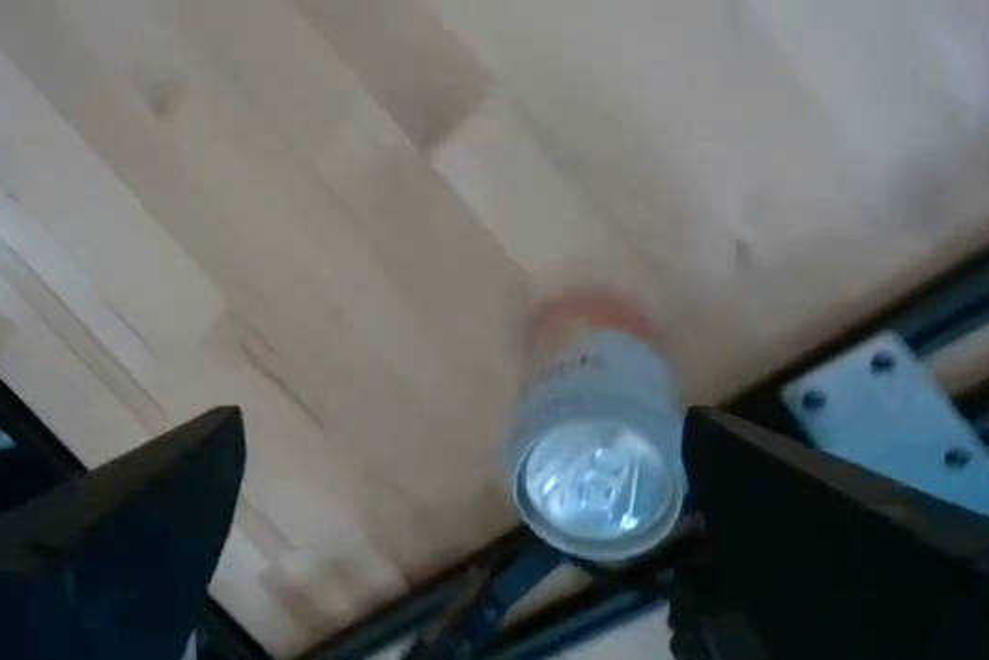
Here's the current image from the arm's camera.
How far past the fingertips, in the pointing direction, is the can @ <593, 464>? 7.3cm
How far laterally do the gripper fingers have to travel to be aligned with the can @ <593, 464>? 4.9cm right
For alignment with the can @ <593, 464>, how much vertical motion in the tool frame does the gripper need? 5.1cm down
